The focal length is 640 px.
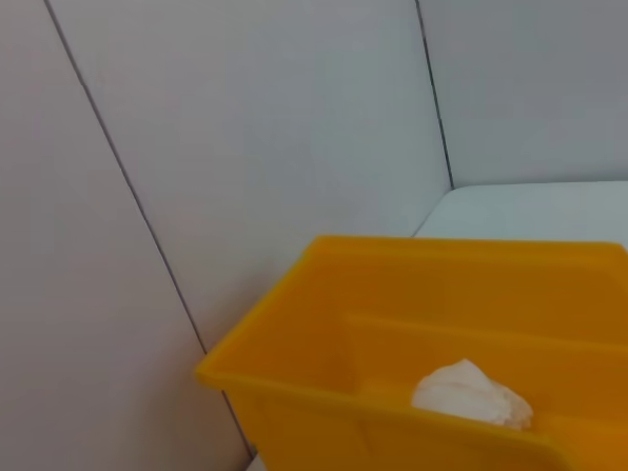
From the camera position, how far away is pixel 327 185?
519mm

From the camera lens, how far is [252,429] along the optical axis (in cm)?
35.1

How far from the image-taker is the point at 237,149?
424 millimetres

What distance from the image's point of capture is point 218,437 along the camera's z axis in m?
0.420

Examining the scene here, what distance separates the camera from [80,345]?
0.327 m

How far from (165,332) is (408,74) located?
0.383 m

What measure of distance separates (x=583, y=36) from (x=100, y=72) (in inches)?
17.76

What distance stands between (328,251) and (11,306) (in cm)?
19.4

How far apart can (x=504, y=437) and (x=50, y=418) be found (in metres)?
0.213

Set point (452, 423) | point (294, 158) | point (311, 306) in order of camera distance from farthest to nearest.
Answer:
point (294, 158)
point (311, 306)
point (452, 423)

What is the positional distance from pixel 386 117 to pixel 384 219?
0.095 meters

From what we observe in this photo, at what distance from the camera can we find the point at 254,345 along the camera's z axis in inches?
14.20

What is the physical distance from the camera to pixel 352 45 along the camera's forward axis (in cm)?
54.4

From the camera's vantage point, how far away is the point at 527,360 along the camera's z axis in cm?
38.1

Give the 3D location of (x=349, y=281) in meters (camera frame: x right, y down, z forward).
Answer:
(0.023, 0.031, 0.423)

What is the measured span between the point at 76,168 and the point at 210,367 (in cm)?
12.2

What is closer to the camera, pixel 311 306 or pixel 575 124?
pixel 311 306

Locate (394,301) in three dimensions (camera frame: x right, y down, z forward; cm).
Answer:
(5.2, 4.3, 41.2)

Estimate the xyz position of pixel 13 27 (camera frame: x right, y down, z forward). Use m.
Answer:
(-0.136, -0.094, 0.292)

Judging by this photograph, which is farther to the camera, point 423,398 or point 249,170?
point 249,170

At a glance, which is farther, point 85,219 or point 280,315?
point 280,315

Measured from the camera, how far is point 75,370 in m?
0.325

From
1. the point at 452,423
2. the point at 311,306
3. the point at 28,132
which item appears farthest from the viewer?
the point at 311,306
